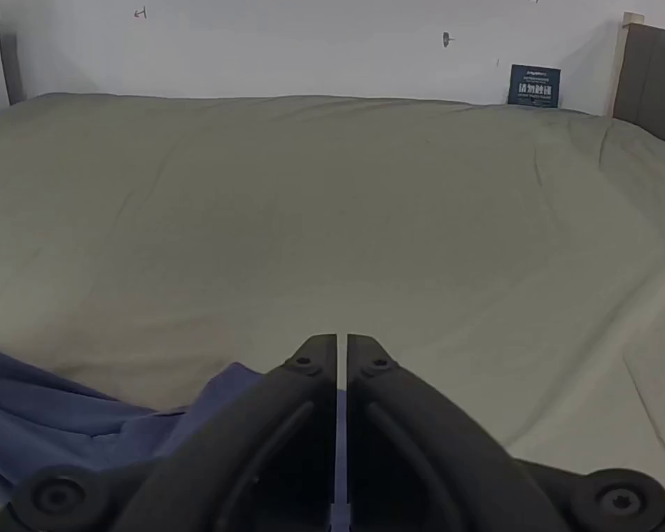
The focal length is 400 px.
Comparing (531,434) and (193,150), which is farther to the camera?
(193,150)

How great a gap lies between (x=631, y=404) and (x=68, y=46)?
66.90 inches

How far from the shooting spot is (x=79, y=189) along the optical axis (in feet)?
1.920

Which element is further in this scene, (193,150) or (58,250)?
(193,150)

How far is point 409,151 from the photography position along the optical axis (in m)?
0.723

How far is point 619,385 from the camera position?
0.311 m

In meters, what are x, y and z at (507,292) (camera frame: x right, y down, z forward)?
(0.192, 0.037, 0.420)

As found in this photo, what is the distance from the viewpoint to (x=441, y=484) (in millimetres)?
61

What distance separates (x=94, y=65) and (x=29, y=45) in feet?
1.144

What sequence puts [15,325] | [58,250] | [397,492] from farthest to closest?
[58,250] > [15,325] > [397,492]

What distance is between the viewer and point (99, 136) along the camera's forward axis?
776mm

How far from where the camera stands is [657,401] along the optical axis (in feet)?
0.942

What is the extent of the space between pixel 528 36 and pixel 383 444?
1277 millimetres

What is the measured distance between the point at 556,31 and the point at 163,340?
4.219 feet

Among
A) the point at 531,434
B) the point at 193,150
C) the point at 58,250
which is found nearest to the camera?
the point at 531,434

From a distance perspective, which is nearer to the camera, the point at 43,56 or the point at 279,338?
the point at 279,338

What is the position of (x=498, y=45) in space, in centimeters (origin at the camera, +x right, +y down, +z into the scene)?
(50.8, -63.9, 99.4)

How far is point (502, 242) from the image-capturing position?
492mm

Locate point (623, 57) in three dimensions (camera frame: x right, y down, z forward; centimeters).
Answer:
(90.3, -58.2, 88.0)

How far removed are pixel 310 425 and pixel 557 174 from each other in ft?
2.347

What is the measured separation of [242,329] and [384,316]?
14.0 centimetres

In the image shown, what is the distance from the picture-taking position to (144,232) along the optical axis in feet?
1.626

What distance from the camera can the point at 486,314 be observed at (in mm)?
397
